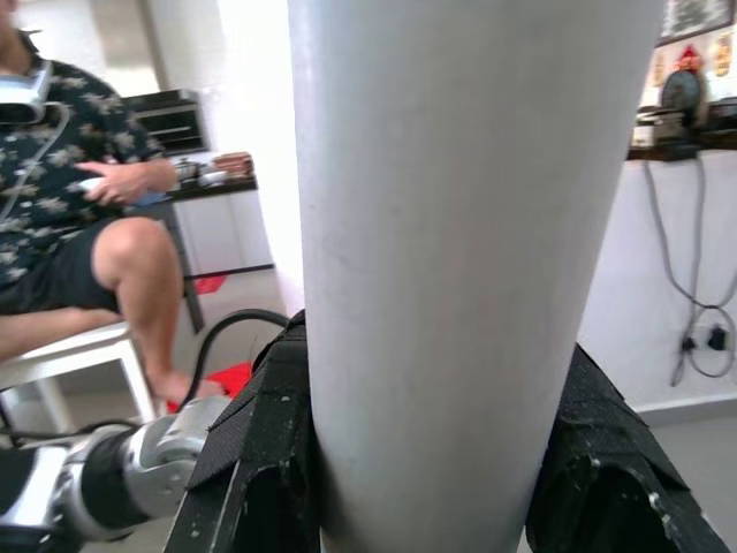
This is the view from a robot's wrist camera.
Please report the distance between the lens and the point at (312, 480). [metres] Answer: About 0.064 metres
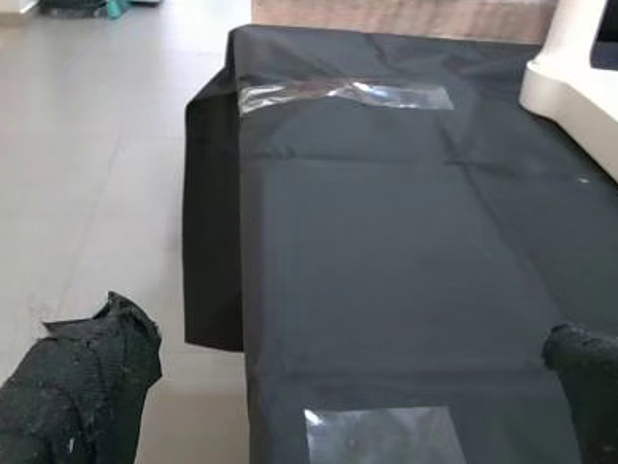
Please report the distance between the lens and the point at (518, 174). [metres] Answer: About 0.464 metres
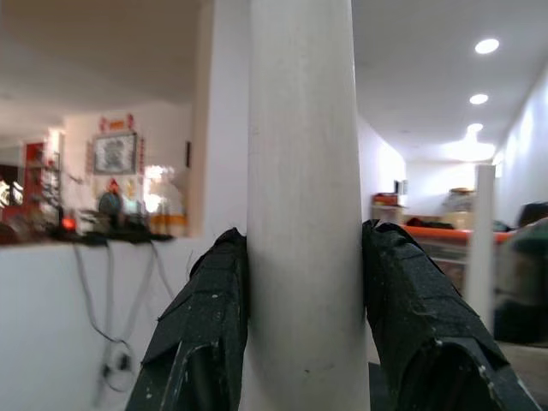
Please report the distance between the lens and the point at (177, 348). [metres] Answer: About 0.061 metres
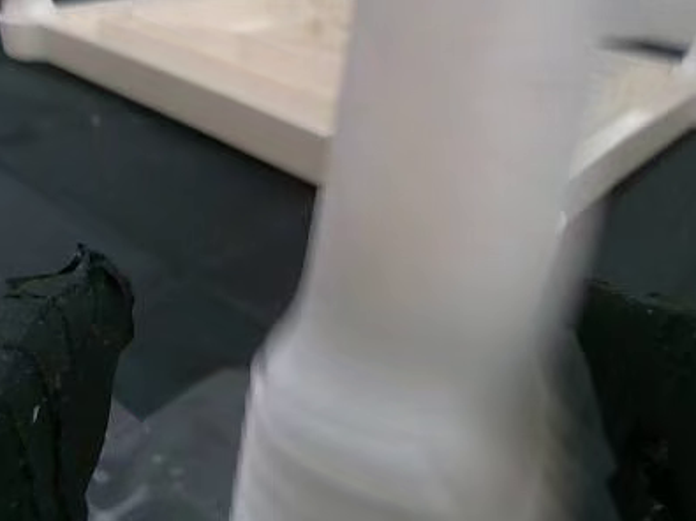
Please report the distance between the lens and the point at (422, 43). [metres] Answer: About 0.094 metres
